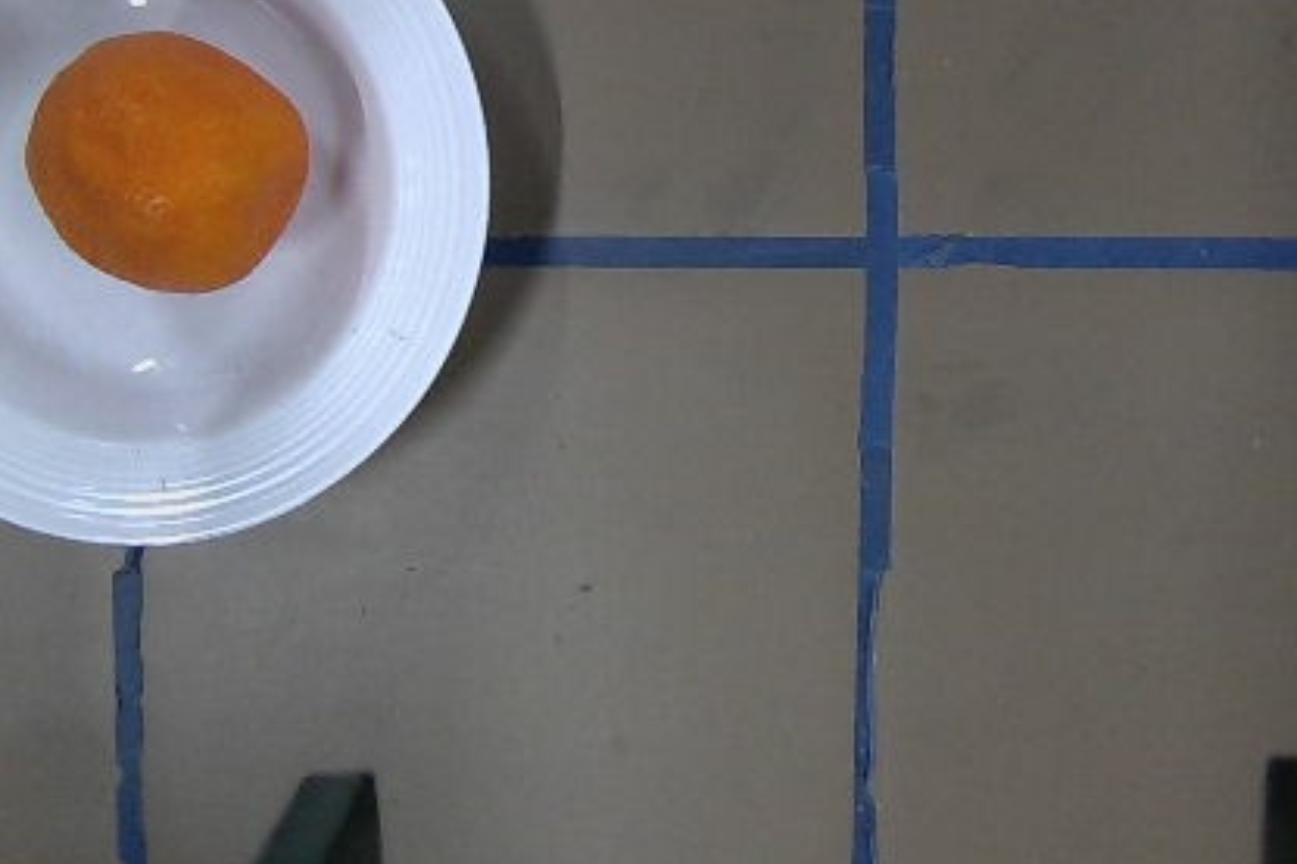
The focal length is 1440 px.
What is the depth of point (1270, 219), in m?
0.450
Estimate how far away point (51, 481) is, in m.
0.446
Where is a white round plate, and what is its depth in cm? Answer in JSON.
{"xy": [91, 407], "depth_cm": 45.4}
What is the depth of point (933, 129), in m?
0.454
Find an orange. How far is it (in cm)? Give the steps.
Position in the image: (169, 151)
Endpoints: (41, 100), (289, 224)
Size in pixels = sqrt((289 - 41)^2 + (224 - 100)^2) = 277 px
Actual size: about 7.6 cm
Distance = focal length * actual size / size in pixels = 1440 * 7.6 / 277 = 39.5 cm
